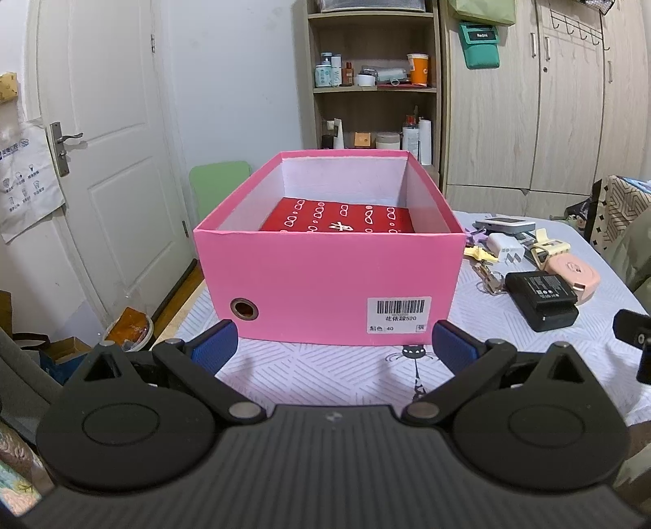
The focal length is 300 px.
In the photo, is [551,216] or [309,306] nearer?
[309,306]

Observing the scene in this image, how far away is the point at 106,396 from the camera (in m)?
0.052

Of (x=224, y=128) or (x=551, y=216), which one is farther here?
(x=224, y=128)

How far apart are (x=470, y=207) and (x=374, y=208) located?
0.846 m

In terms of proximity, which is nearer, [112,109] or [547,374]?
[547,374]

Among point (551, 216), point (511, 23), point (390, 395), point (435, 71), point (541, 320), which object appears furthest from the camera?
point (551, 216)

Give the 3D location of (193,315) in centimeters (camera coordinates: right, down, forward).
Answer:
(-14.6, 6.7, 29.3)

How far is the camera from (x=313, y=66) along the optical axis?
1.011 metres

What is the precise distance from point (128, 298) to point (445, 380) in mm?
1387

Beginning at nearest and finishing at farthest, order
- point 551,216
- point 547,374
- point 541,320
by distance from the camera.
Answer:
1. point 547,374
2. point 541,320
3. point 551,216

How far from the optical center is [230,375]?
0.232 meters

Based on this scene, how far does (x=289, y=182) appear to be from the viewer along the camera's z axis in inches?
18.94

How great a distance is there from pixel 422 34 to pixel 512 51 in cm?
39.9

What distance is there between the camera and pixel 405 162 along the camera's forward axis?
1.467ft

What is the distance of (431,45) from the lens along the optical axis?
3.006 ft

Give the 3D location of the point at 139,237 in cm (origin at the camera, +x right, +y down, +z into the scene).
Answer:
(-92.1, -6.6, 124.5)

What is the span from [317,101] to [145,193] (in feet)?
3.068

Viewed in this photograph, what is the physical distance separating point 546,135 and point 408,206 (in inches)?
37.52

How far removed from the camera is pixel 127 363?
2.80 inches

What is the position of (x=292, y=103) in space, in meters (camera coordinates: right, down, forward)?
(-0.190, -0.729, 1.360)

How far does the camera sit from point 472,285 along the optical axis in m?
0.324

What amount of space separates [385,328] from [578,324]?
0.228 meters

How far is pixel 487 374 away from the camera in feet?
0.235
